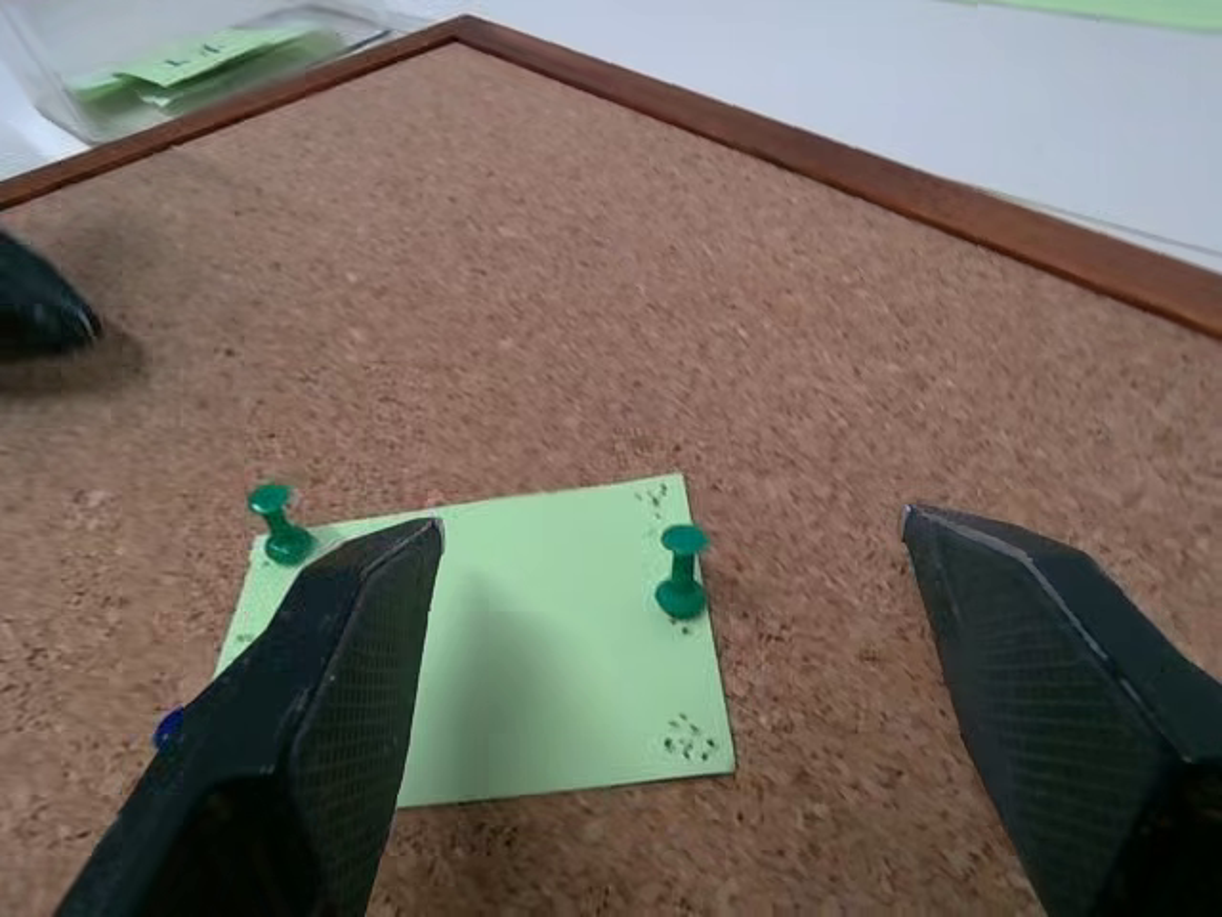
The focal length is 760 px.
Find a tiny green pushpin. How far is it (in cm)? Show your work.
Position in the image: (680, 597)
Edges: (680, 618), (682, 526)
Size in pixels = √((682 - 680)² + (618 - 526)²) = 92 px
Actual size ≈ 1.4 cm
Depth = focal length × actual size / size in pixels = 760 × 1.4 / 92 = 11.6 cm
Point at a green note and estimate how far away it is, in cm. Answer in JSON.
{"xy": [562, 682], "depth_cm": 10.7}
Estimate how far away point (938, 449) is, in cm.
13.0
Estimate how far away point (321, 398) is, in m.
0.155
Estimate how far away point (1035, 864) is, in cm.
7.4
